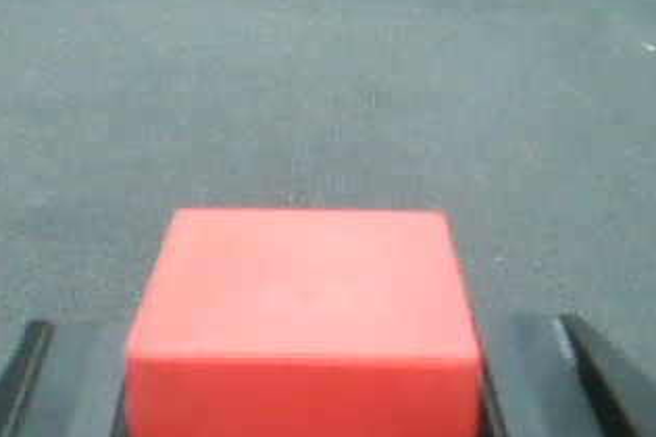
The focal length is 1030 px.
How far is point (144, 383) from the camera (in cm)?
9.4
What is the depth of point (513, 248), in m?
0.535
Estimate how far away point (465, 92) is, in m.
0.697
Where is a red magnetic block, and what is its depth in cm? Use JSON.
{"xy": [303, 369], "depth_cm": 9.2}
